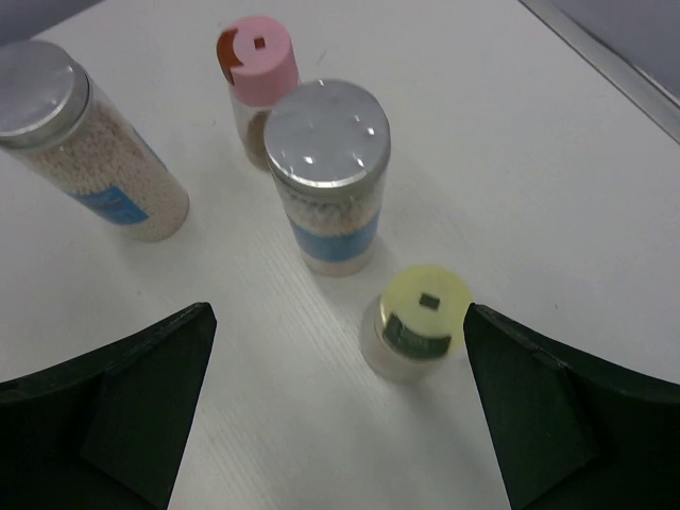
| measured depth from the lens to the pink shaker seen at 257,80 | 25.2 centimetres |
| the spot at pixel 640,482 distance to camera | 6.2 centimetres |
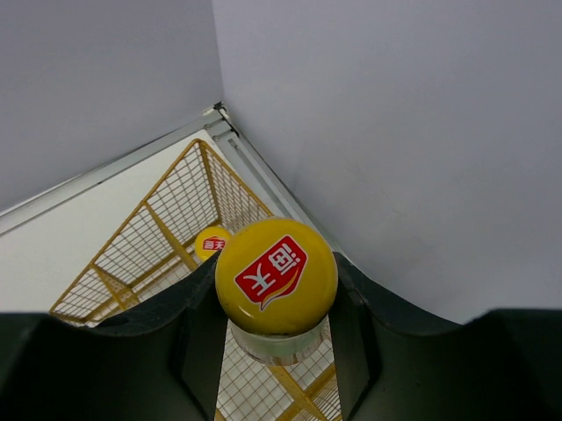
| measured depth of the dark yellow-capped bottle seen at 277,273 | 9.8 centimetres |
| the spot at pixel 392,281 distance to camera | 49.1 centimetres |
